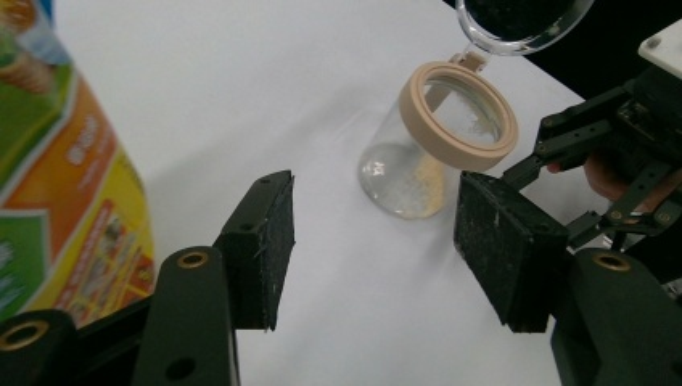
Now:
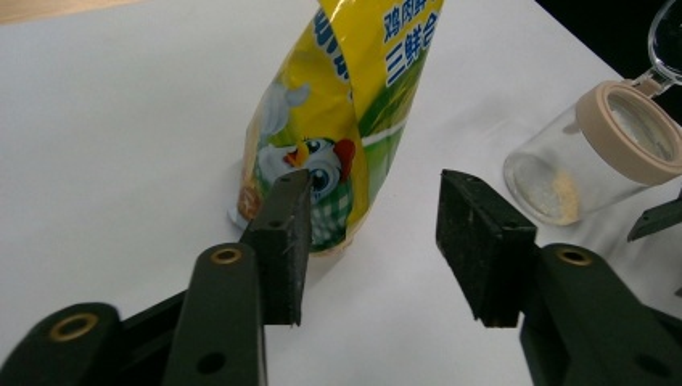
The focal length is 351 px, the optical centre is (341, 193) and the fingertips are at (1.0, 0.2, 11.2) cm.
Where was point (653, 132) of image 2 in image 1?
[486, 108]
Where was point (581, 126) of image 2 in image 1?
[404, 119]
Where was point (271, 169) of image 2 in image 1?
out of view
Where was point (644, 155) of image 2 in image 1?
[462, 145]
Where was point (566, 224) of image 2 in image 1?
[431, 215]
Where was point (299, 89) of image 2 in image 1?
out of view
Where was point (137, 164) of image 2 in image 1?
out of view
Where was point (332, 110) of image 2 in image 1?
out of view
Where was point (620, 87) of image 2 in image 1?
[440, 68]
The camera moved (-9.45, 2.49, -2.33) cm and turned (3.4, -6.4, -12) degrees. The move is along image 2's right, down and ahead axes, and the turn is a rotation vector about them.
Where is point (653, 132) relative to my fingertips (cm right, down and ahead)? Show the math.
Match in image 1: (486, 108)
Lens distortion: small
Corrected for the turn = (486, 108) rotated by (-3.4, 6.4, 12) degrees = (546, 163)
Shift in x = 546 − 653 = -107 px
Pixels from centre = 546 − 341 = 205 px
Depth = (focal length × move right − pixels from centre × move ahead) ÷ shift = (351 × (-9.45) − 205 × (-2.33)) ÷ (-107) = (-3316.95 − (-477.65)) ÷ (-107) = -2839.3 ÷ (-107) = 26.5 cm
Right of the camera ≈ 23.9 cm
Down from the camera ≈ -4.6 cm
From the fingertips = (right, down, depth) − fingertips = (23.9, -4.6, 26.5) − (1.0, 0.2, 11.2) = (22.9, -4.8, 15.3) cm
Between the fingers? no
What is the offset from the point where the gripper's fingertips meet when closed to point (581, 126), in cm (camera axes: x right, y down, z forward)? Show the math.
Match in image 1: (404, 119)
Lens distortion: small
Corrected for the turn = (404, 119) rotated by (-3.4, 6.4, 12) degrees = (457, 158)
Shift in x = 457 − 581 = -124 px
Pixels from centre = 457 − 341 = 116 px
Depth = (focal length × move right − pixels from centre × move ahead) ÷ shift = (351 × (-9.45) − 116 × (-2.33)) ÷ (-124) = (-3316.95 − (-270.28)) ÷ (-124) = -3046.67 ÷ (-124) = 24.6 cm
Right of the camera ≈ 17.1 cm
Down from the camera ≈ -4.8 cm
From the fingertips = (right, down, depth) − fingertips = (17.1, -4.8, 24.6) − (1.0, 0.2, 11.2) = (16.1, -5.0, 13.4) cm
Between the fingers? no
